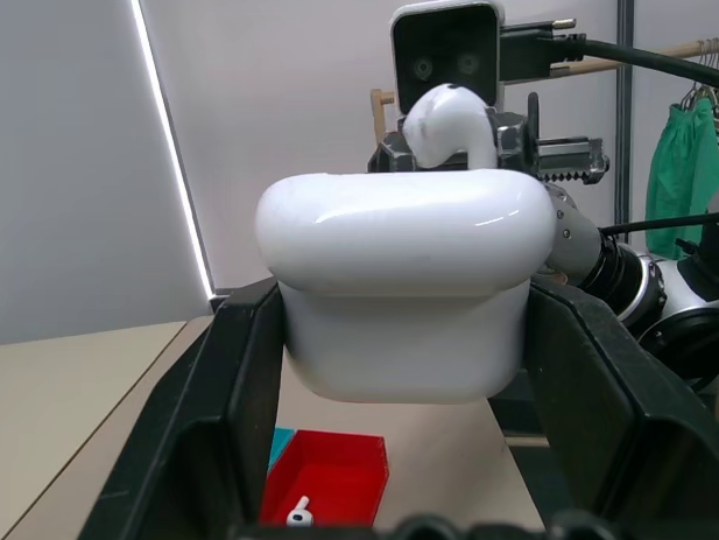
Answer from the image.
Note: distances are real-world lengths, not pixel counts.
Question: So how far is the spot at (270, 194) from the spot at (625, 9)? Roughly is fine.
Answer: 128 centimeters

Question: Depth estimate for the spot at (270, 194), please. Roughly is fine.
Answer: 8 centimeters

Question: Which is nearer to the camera, would you say: the spot at (645, 261) or the spot at (625, 9)?
Answer: The spot at (645, 261)

